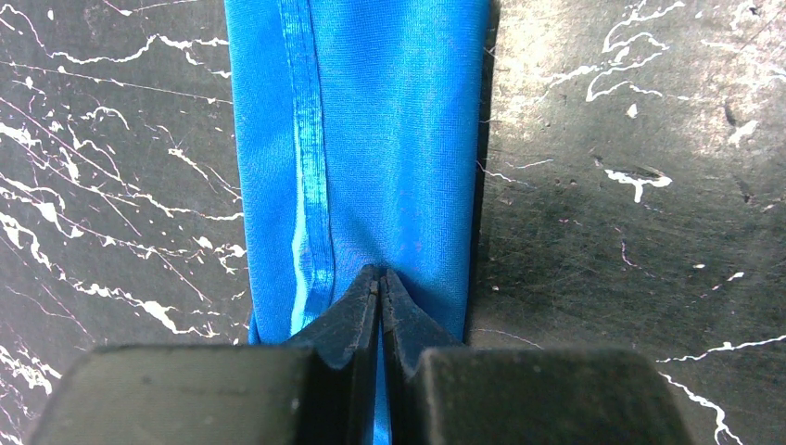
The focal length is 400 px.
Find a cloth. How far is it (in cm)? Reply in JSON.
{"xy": [356, 69], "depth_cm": 12.8}
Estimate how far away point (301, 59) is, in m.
0.134
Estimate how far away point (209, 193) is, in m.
0.189
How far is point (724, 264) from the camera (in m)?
0.109
